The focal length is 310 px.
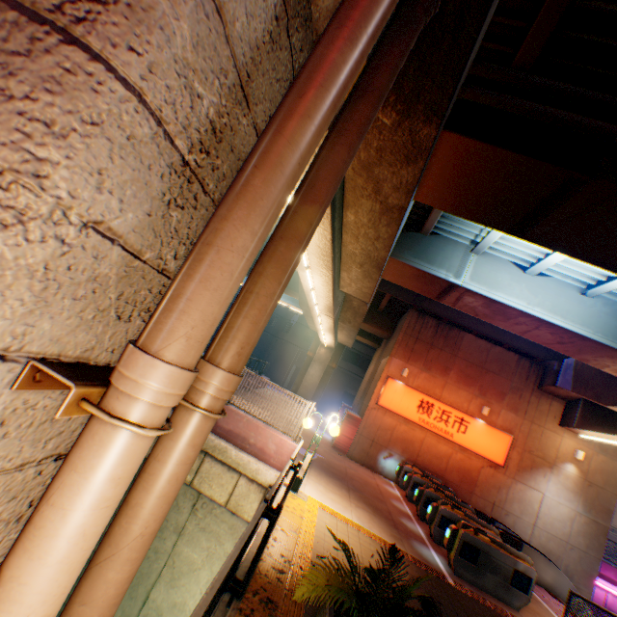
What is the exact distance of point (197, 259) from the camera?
100 cm

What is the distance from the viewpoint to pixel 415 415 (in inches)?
638

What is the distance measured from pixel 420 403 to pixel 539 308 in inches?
330

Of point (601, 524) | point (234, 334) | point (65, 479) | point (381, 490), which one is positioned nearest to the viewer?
point (65, 479)

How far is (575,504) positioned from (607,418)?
16.5ft

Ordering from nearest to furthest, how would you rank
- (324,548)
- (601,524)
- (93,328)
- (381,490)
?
(93,328)
(324,548)
(381,490)
(601,524)

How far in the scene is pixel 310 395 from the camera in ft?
98.2

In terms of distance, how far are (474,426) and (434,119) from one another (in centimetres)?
1594

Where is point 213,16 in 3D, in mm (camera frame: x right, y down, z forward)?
(-303, -929, 983)

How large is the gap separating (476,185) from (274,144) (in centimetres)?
636

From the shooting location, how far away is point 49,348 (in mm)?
940

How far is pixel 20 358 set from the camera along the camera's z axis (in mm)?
870

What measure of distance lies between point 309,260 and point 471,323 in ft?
39.1

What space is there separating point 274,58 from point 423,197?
656 cm

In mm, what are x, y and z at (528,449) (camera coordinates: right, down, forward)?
(11101, 7118, 15547)

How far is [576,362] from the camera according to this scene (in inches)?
556

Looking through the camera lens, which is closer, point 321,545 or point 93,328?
point 93,328

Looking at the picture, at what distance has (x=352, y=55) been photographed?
3.96ft

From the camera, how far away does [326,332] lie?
22906 millimetres

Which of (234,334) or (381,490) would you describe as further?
(381,490)

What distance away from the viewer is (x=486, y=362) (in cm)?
1672

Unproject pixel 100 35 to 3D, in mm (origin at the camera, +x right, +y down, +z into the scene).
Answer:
(-539, -709, 800)

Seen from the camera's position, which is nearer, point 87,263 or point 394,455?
point 87,263
